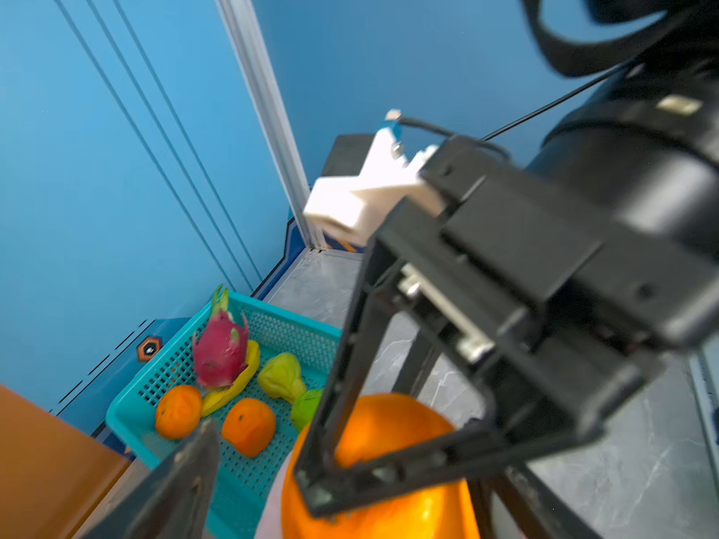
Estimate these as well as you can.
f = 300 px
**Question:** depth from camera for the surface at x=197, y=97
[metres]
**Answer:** Roughly 0.523 m from the viewpoint.

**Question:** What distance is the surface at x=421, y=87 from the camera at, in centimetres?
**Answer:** 51.3 cm or so.

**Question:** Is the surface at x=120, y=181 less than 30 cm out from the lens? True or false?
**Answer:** false

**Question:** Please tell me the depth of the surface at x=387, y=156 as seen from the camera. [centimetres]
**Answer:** I'd estimate 14.0 cm.

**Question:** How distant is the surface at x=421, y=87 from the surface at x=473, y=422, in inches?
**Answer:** My estimate is 21.7 in.

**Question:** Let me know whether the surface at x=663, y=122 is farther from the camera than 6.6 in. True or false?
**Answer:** false

